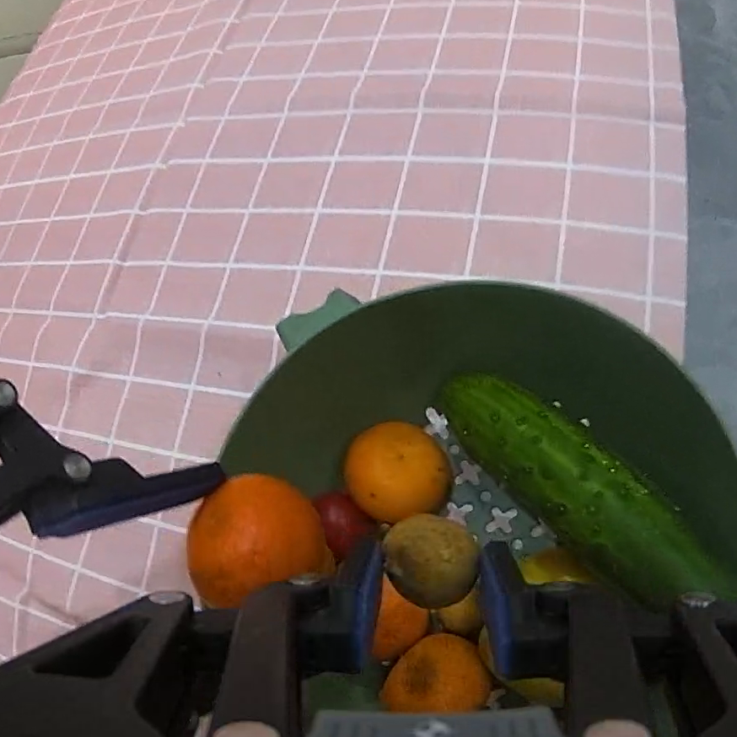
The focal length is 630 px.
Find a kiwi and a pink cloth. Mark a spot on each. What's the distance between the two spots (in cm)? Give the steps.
Kiwi: pixel (431, 561), depth: about 13.2 cm
Pink cloth: pixel (317, 135), depth: about 35.7 cm
Difference across the image: about 21.3 cm
Depth difference = 35.7 - 13.2 = 22.5 cm
Distance = sqrt(difference across the image^2 + depth difference^2) = sqrt(21.3^2 + 22.5^2) = 31.0 cm
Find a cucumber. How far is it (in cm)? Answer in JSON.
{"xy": [570, 489], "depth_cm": 20.8}
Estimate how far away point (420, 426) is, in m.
0.28
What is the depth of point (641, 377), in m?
0.22
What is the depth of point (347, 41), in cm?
38.1
